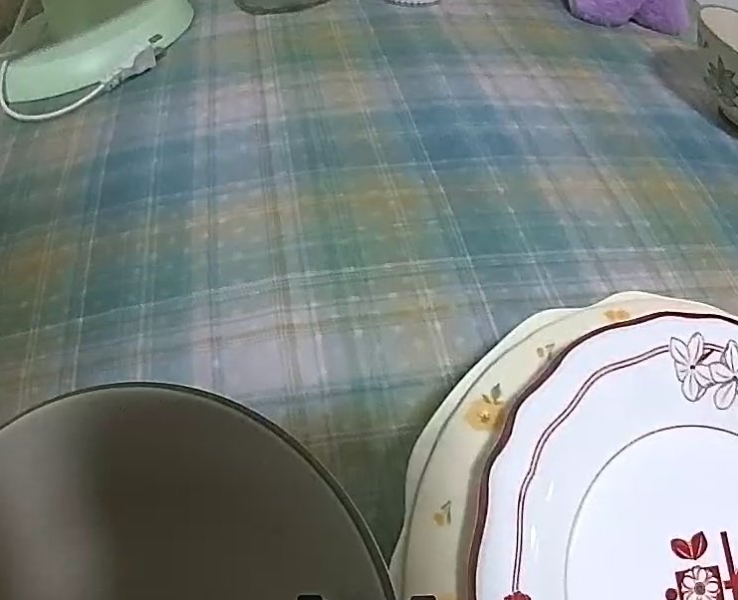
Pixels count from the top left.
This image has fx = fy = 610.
distance camera to point (498,365) (inches) = 7.6
the cream plate at pixel (466,427) camera range (inches) = 6.9
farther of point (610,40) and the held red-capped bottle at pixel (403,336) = Not in view.
point (603,395) vs point (612,194) nearer = point (603,395)
